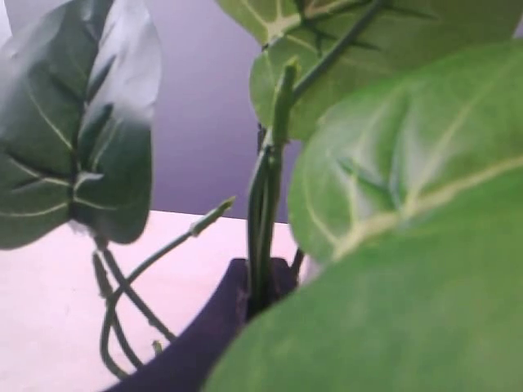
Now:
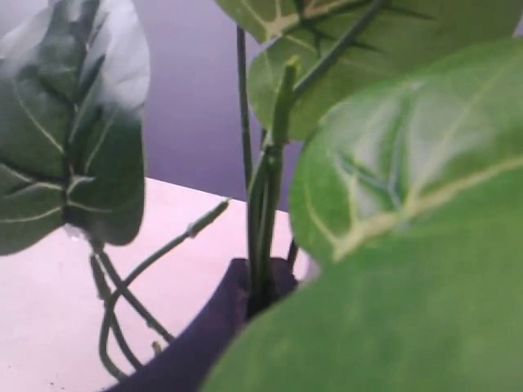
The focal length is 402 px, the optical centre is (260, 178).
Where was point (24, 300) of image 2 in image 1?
[39, 348]
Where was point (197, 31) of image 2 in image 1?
[170, 63]
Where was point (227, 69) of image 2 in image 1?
[204, 94]
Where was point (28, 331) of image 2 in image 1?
[46, 378]
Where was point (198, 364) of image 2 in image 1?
on the gripper
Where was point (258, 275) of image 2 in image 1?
on the gripper
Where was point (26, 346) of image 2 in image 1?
out of view
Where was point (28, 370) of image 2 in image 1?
out of view
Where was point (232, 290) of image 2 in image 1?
on the gripper
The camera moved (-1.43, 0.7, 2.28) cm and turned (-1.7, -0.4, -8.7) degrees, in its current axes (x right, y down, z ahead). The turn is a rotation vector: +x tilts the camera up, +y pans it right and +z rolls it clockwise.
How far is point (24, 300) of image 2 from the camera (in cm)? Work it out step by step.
In image 1: (39, 348)
Lens distortion: small
Corrected for the turn = (39, 348) rotated by (1.7, 0.4, 8.7) degrees = (23, 299)
Disparity in x = 23 - 24 = -1 px, too small to triangulate
Estimated depth ≈ 37.1 cm
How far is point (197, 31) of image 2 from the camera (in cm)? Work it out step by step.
In image 1: (170, 63)
Lens distortion: small
Corrected for the turn = (170, 63) rotated by (1.7, 0.4, 8.7) degrees = (192, 38)
Disparity in y = 38 - 31 = 7 px, too small to triangulate
Estimated depth ≈ 82.0 cm
